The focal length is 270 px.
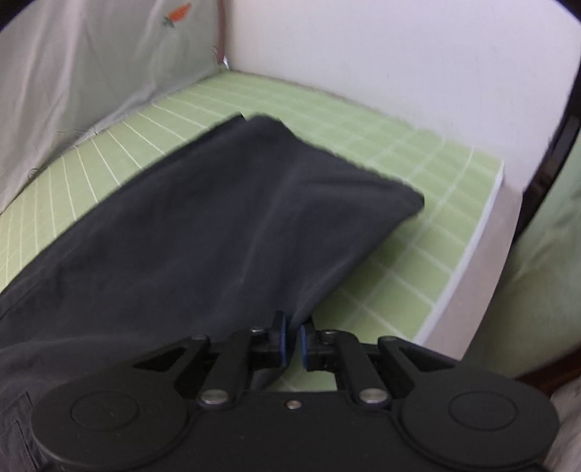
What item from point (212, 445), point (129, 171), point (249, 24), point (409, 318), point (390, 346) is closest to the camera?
point (212, 445)

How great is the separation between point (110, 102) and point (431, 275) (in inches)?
24.57

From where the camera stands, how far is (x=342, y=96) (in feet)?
1.396

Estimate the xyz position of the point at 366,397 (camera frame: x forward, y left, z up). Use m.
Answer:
(0.053, -0.016, -0.034)

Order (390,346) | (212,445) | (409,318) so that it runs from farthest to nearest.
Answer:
(409,318) → (390,346) → (212,445)

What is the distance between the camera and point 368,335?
0.574ft

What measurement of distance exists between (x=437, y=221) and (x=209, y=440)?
0.262 m

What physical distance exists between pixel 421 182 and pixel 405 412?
280 mm

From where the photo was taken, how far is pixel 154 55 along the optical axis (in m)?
0.395

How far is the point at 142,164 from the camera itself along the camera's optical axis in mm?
310

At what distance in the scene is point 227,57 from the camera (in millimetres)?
521

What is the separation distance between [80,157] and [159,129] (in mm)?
177

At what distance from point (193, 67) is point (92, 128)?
0.261m

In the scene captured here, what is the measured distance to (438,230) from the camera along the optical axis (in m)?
0.233

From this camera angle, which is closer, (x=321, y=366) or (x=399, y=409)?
(x=399, y=409)

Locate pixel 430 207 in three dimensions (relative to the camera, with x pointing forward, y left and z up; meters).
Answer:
(0.251, -0.138, 0.044)

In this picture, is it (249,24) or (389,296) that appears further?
(249,24)

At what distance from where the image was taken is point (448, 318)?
18.2 centimetres

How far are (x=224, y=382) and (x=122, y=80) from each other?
23.87 inches

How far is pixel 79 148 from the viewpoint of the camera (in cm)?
38.4

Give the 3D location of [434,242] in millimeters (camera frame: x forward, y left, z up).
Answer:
(224, -127, 7)

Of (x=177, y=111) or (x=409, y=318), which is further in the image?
(x=177, y=111)

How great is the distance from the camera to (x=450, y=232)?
230 mm
